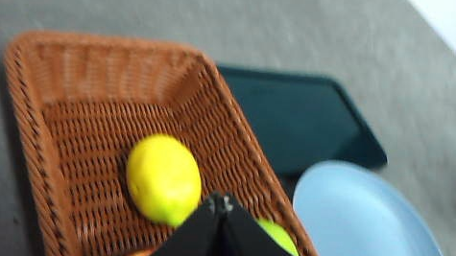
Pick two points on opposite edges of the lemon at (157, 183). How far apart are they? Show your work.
True size ≈ 6.0 cm
Edges: (135, 206), (190, 151)
Apparent size = √((190 − 135)² + (206 − 151)²) = 78 px
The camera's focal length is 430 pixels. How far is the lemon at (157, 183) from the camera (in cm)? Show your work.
Distance = focal length × true size / apparent size = 430 × 6.0 / 78 = 33.1 cm
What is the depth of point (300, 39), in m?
0.70
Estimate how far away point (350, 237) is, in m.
0.47
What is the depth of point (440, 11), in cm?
125.4
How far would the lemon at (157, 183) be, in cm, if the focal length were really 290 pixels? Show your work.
Distance = focal length × true size / apparent size = 290 × 6.0 / 78 = 22.3 cm
